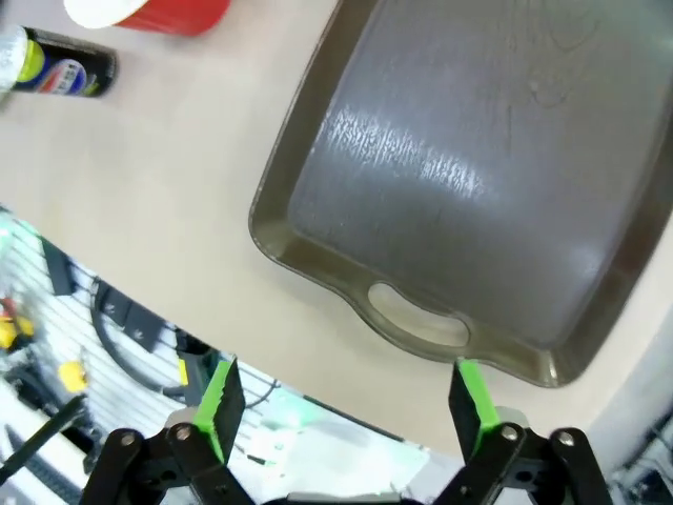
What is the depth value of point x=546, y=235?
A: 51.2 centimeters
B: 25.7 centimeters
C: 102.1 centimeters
B

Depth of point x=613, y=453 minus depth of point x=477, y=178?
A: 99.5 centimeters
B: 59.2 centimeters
A

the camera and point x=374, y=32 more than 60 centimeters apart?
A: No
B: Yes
A

